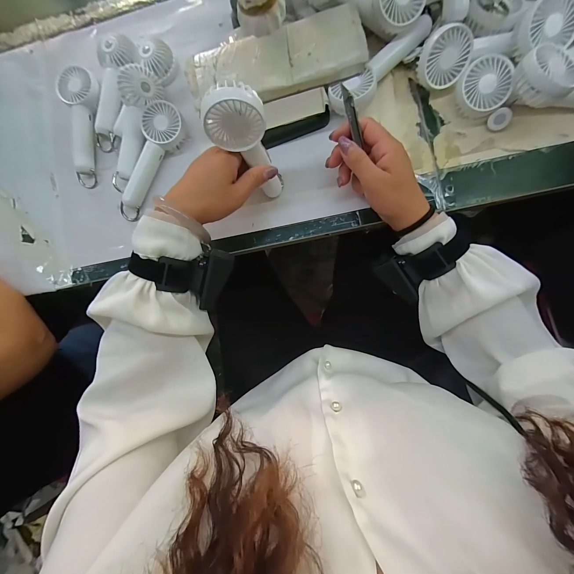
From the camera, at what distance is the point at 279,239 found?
35.7cm

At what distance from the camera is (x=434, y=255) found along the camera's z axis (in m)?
0.288

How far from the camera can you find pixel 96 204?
0.397 meters

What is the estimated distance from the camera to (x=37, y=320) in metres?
0.384

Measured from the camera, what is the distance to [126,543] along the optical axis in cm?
16.2

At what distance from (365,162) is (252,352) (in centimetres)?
39.6

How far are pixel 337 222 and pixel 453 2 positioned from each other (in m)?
0.257

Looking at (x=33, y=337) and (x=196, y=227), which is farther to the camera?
(x=33, y=337)

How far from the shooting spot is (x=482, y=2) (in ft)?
0.970

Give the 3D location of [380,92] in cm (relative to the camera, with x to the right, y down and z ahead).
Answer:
(12.3, -25.5, 34.5)

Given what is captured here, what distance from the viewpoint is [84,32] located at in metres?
0.418

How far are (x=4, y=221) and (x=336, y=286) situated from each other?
0.576m

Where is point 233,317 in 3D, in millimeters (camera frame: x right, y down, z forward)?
(-111, 62, 540)

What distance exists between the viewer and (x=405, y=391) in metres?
0.236

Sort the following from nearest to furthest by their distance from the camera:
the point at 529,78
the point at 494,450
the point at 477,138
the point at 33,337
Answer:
the point at 494,450 → the point at 529,78 → the point at 477,138 → the point at 33,337

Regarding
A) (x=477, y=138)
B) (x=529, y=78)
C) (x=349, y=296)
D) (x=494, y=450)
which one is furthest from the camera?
(x=349, y=296)

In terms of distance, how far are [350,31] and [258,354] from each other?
50.5cm

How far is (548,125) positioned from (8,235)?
0.759 metres

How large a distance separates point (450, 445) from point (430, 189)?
11.28 inches

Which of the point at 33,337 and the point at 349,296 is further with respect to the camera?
the point at 349,296

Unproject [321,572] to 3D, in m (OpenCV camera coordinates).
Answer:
(0.017, 0.141, 0.130)

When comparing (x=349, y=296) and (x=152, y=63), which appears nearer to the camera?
(x=152, y=63)

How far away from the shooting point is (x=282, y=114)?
331 millimetres
